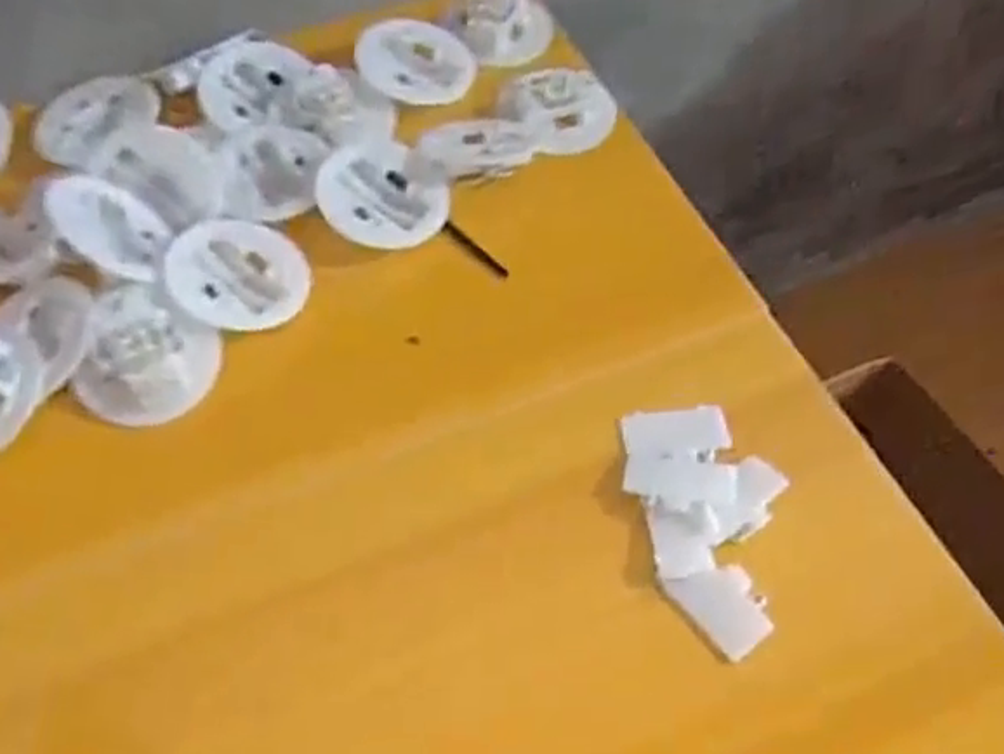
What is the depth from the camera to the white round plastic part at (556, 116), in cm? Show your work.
Edge pixels: (496, 111), (618, 111)
True span across the view ≈ 6.8 cm
Span in pixels = 618 − 496 = 122 px
Focal length ≈ 1020 px
Distance from the camera = focal length × true span / span in pixels = 1020 × 6.8 / 122 = 56.9 cm
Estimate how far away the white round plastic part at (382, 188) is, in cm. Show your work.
Edge pixels: (314, 195), (450, 195)
True span across the view ≈ 7.0 cm
Span in pixels = 450 − 314 = 136 px
Distance from the camera = focal length × true span / span in pixels = 1020 × 7.0 / 136 = 52.5 cm
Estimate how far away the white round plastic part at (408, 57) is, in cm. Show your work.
Edge pixels: (354, 60), (476, 60)
True span across the view ≈ 7.0 cm
Span in pixels = 476 − 354 = 122 px
Distance from the camera = focal length × true span / span in pixels = 1020 × 7.0 / 122 = 58.5 cm
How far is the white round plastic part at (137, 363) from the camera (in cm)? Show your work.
Edge pixels: (73, 373), (219, 372)
True span across the view ≈ 6.7 cm
Span in pixels = √((219 − 73)² + (373 − 372)²) = 146 px
Distance from the camera = focal length × true span / span in pixels = 1020 × 6.7 / 146 = 46.8 cm
